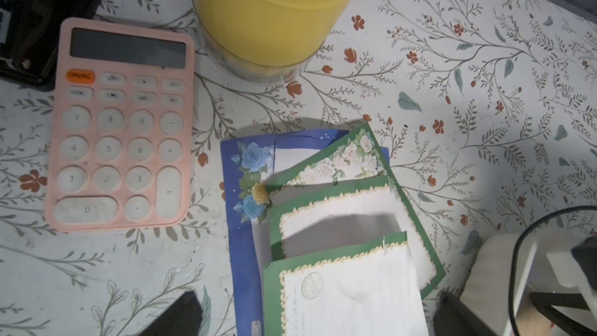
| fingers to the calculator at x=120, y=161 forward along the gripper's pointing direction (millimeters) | 106 |
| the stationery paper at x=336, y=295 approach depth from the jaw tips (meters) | 0.081 |
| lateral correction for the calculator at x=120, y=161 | left |
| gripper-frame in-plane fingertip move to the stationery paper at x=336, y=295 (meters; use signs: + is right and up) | 0.016, -0.103 |
